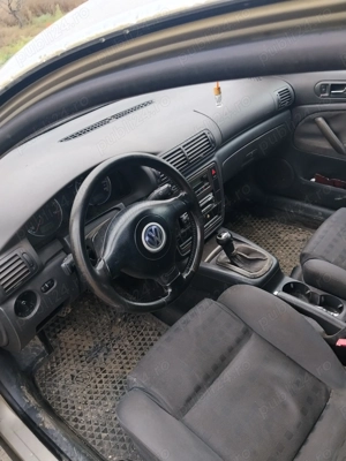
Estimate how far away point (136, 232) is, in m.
0.893
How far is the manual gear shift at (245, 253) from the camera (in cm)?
125.8
